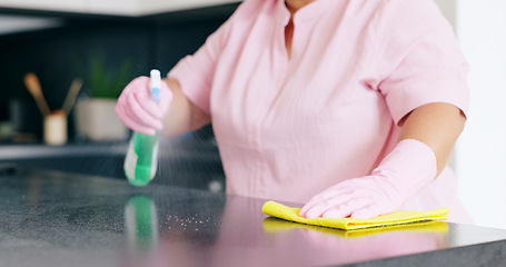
[INFO] longest extent of the microfiber cloth located at (350, 221) (m): 0.28
[INFO] length (the spray bottle located at (144, 146)) (m): 0.23
[INFO] Euclidean distance the pink rubber glove located at (378, 186) to the microfiber cloth located at (350, 221) (m): 0.13
